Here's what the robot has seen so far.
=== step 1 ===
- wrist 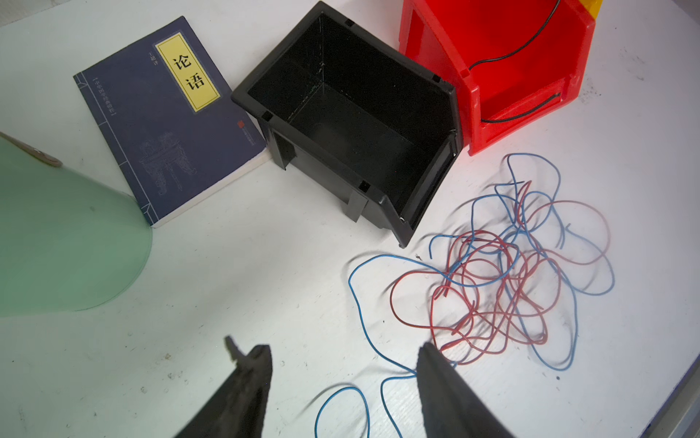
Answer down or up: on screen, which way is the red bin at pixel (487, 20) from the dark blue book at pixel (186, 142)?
up

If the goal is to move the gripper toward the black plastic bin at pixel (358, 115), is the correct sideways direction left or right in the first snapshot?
right

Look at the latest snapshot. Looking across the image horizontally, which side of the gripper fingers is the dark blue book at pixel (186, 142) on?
left

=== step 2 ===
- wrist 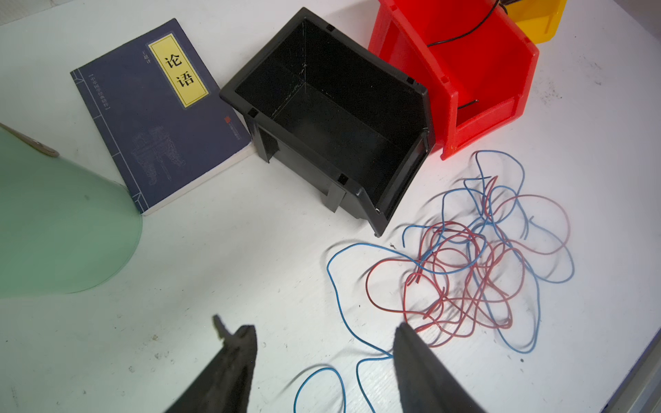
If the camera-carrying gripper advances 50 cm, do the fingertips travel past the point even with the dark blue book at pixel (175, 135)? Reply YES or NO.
YES

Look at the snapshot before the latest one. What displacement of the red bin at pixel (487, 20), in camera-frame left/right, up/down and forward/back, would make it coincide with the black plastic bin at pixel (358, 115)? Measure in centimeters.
left by 14.8 cm, down by 10.4 cm and back by 0.4 cm

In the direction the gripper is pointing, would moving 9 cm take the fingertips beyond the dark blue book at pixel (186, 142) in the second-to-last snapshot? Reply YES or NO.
NO

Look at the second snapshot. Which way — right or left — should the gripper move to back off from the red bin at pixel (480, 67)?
left

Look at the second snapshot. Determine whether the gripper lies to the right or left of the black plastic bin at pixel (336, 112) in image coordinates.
left

